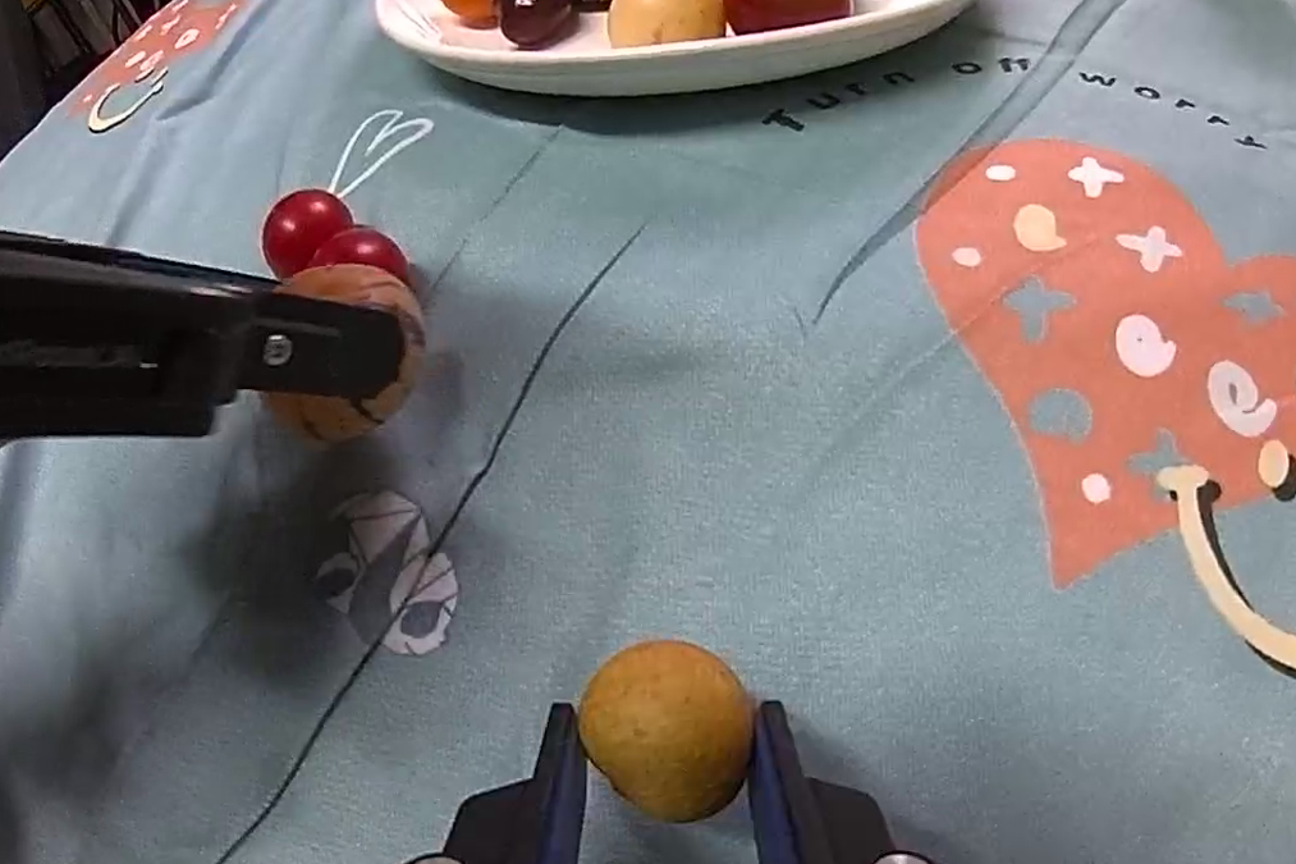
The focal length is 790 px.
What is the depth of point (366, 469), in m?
0.184
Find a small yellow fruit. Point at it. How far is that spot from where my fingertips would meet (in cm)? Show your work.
Where the fingertips would meet: pixel (679, 746), depth ≈ 12.9 cm
Small yellow fruit: pixel (664, 744), depth ≈ 10.0 cm
Forward = object depth - fingertip depth = 10.0 - 12.9 = -2.9 cm
Right of the fingertips ≈ -0.2 cm
Down from the fingertips ≈ -0.9 cm
Distance = √(forward² + right² + down²) = √((-2.9)² + (-0.2)² + (-0.9)²) = 3.0 cm
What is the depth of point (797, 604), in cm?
15.4
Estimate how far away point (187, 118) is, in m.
0.294
